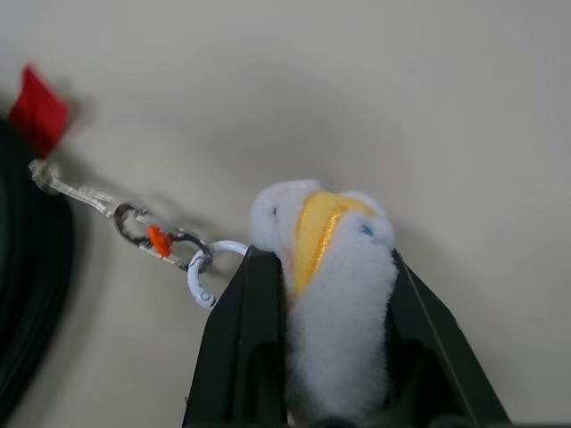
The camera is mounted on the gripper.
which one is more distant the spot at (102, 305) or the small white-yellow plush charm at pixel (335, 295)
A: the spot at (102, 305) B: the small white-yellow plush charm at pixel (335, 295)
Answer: A
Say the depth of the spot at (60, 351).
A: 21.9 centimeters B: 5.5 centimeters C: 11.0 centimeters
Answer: C
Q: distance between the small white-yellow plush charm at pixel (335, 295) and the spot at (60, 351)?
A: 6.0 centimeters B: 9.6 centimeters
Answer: B
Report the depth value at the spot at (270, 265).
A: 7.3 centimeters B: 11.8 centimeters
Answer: A
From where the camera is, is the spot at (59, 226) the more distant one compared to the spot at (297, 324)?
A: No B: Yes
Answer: B
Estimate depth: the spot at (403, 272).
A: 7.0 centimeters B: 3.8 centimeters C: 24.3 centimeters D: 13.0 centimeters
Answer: A
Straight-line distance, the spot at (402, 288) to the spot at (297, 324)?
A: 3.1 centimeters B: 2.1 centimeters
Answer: B
